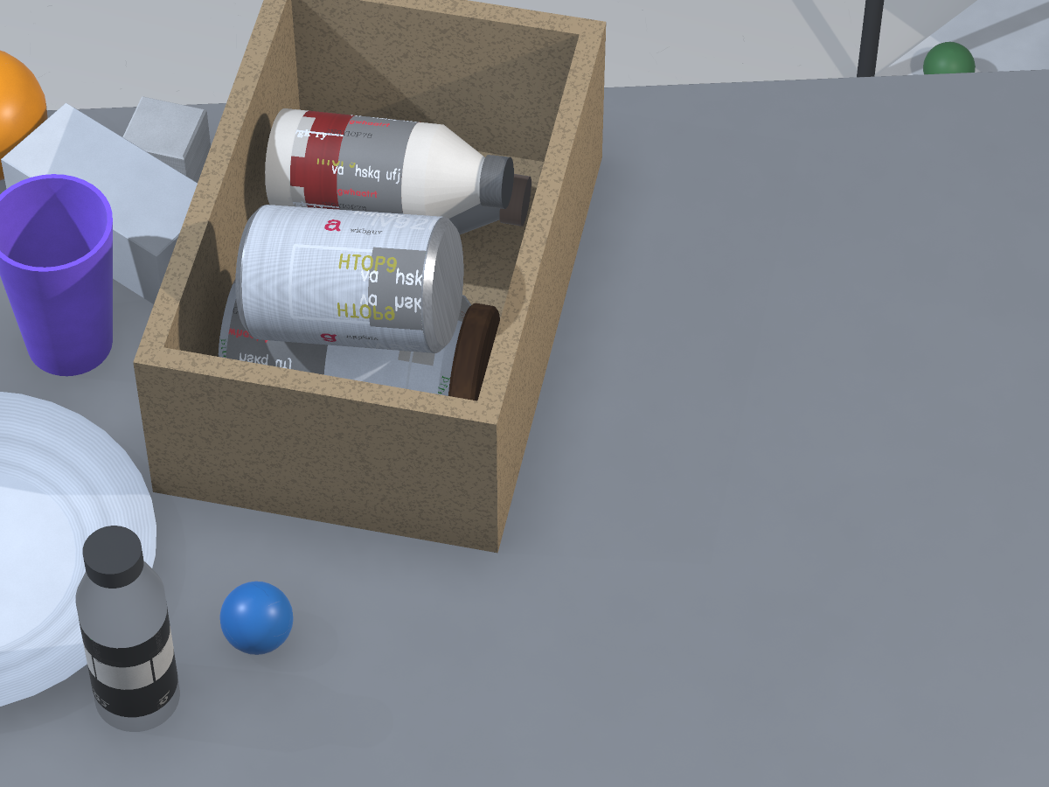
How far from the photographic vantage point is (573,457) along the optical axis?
1880 mm

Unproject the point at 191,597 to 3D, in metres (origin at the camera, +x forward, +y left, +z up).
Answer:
(1.822, 0.184, -0.113)

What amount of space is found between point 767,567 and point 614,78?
4.981ft

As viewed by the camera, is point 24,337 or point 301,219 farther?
point 24,337

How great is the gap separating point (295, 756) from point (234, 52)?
1.654 metres

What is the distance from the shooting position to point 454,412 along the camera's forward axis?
175.0cm

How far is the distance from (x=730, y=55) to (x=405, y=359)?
5.070 ft

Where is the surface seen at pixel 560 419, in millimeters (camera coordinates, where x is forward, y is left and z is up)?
(1897, -21, -15)

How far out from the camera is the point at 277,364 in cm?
184.0

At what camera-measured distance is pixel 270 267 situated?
1769 millimetres

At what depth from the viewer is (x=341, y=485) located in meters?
1.821

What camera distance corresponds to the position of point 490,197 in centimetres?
188.2

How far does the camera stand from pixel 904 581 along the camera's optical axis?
1.829 m

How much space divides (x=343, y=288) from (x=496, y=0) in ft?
5.374

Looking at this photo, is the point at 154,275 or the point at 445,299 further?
the point at 154,275

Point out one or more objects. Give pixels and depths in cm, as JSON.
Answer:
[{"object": "cup", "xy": [59, 270], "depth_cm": 182.3}, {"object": "bottle", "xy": [379, 166], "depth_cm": 187.6}]

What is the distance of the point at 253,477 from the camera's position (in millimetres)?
1832
